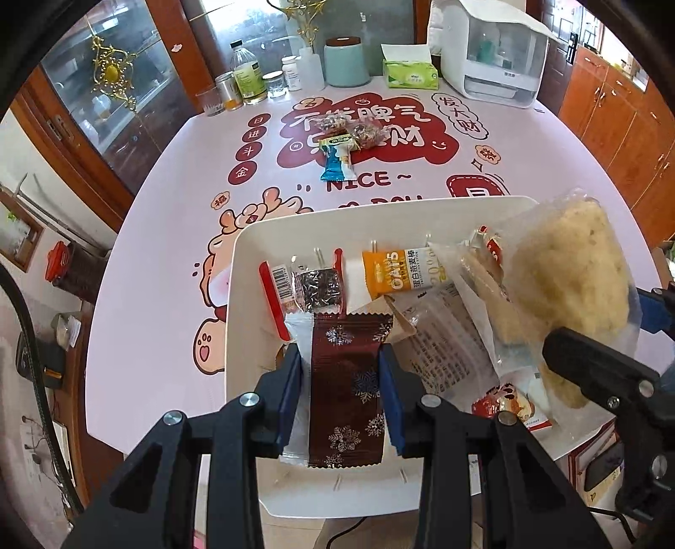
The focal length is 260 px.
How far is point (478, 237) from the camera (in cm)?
24.0
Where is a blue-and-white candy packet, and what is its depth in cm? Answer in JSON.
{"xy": [338, 162], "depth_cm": 34.5}
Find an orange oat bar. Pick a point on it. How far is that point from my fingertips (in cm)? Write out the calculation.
Where the fingertips would meet: pixel (335, 353), depth ≈ 13.1 cm
Orange oat bar: pixel (401, 272), depth ≈ 25.6 cm
Ahead = object depth - fingertip depth = 25.6 - 13.1 = 12.5 cm
Right of the fingertips ≈ 6.6 cm
Down from the fingertips ≈ -4.8 cm
Distance = sqrt(ahead^2 + right^2 + down^2) = sqrt(12.5^2 + 6.6^2 + (-4.8)^2) = 14.9 cm
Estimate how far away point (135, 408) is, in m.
0.247
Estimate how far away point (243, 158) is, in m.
0.419
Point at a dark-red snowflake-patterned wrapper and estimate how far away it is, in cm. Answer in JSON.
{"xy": [346, 389], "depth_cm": 10.4}
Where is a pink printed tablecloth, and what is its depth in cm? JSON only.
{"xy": [169, 236], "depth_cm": 36.1}
